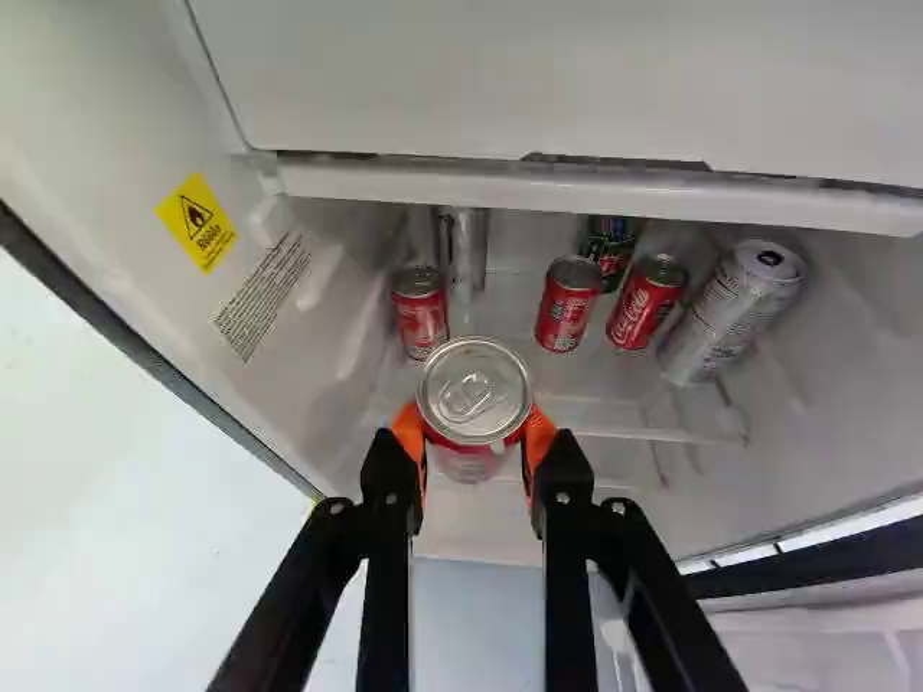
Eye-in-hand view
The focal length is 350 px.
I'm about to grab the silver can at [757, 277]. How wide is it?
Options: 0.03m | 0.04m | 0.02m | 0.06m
0.06m
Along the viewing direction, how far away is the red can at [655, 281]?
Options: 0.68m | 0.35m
0.35m
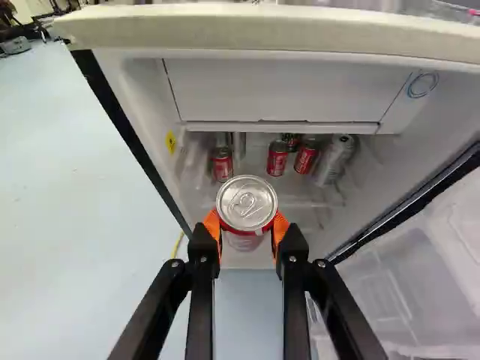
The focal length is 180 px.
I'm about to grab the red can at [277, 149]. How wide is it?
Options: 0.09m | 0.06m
0.06m
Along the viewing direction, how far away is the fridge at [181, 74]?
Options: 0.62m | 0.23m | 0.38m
0.23m
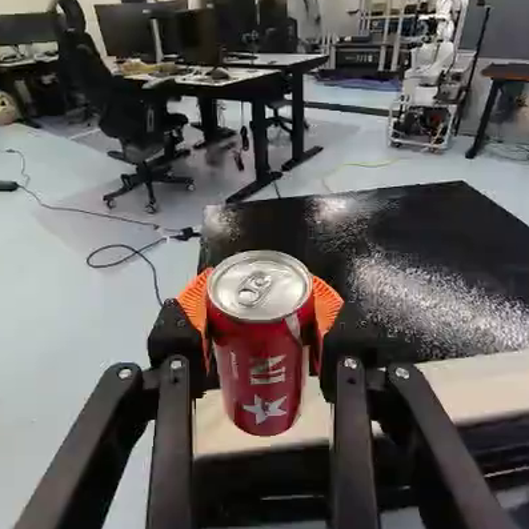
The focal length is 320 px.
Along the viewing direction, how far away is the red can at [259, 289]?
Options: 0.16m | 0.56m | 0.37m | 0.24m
0.16m
